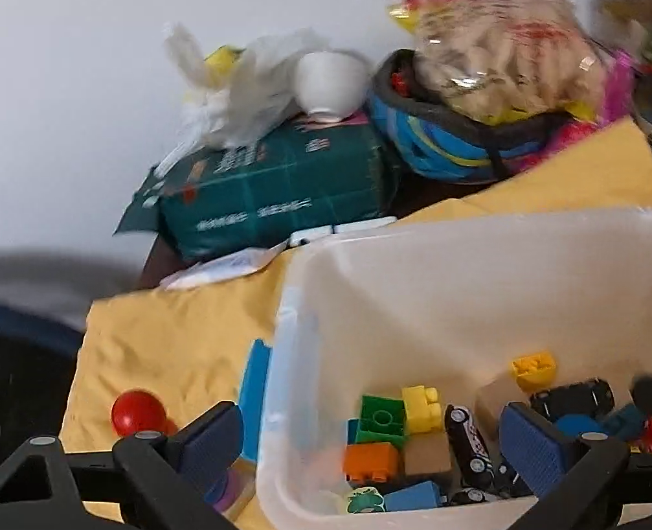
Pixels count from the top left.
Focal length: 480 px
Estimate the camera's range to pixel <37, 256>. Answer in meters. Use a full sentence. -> Pixel <37, 256> sits 0.792 metres from the camera.
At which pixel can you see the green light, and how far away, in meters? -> I can't find the green light in this picture.
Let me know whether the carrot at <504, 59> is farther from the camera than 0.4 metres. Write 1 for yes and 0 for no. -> The camera can't see the carrot from here.
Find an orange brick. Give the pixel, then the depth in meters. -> <371, 460>, 0.278 metres
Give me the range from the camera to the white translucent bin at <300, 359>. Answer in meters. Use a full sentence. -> The depth of the white translucent bin at <300, 359> is 0.234 metres.
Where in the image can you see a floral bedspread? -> I'd need a view that shows the floral bedspread, and this one doesn't.
